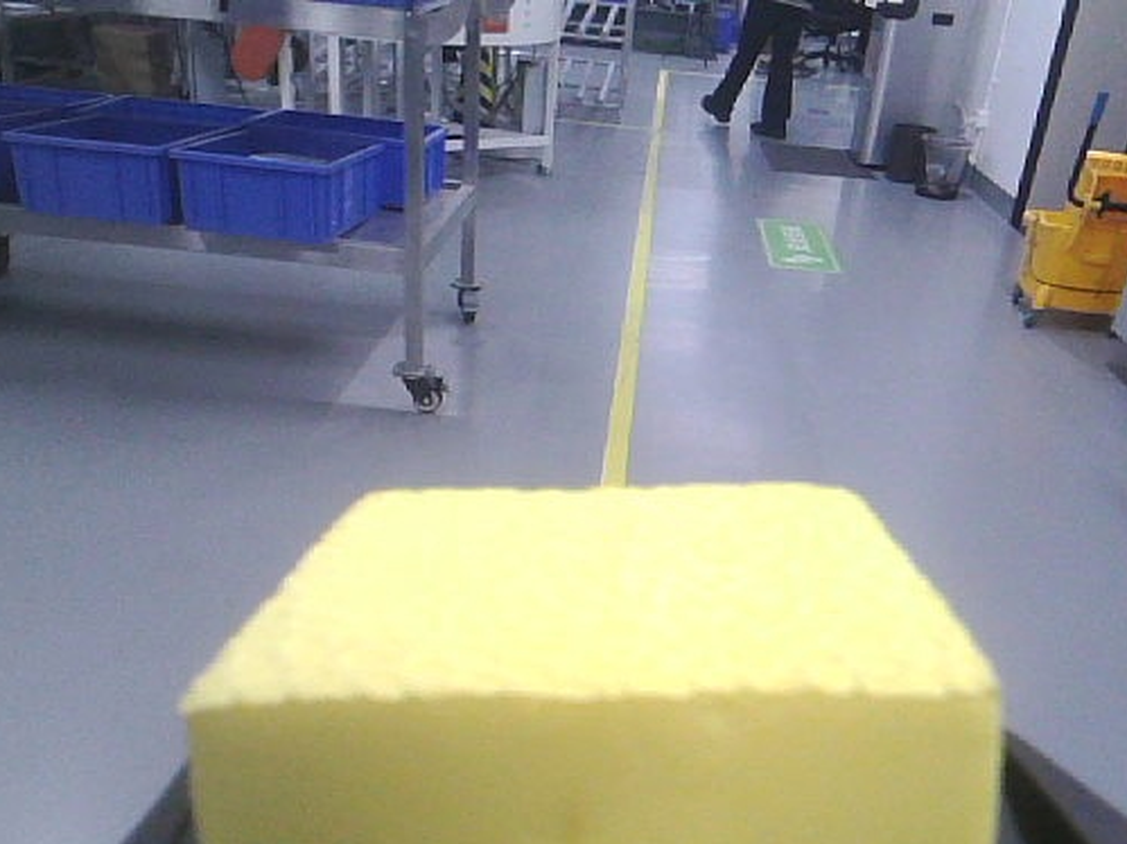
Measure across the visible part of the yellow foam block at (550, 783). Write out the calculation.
Real size ≈ 5.6 cm
Opposite edges: (190, 783), (999, 783)
Size in the image = 999 − 190 = 809 px
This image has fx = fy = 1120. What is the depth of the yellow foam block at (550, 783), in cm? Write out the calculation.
Distance = focal length × real size / size in the image = 1120 × 5.6 / 809 = 7.8 cm
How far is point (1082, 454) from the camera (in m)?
2.71
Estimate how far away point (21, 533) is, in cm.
202.4
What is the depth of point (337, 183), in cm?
242.1
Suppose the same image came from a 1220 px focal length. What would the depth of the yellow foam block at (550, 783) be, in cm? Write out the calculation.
Distance = focal length × real size / size in the image = 1220 × 5.6 / 809 = 8.4 cm
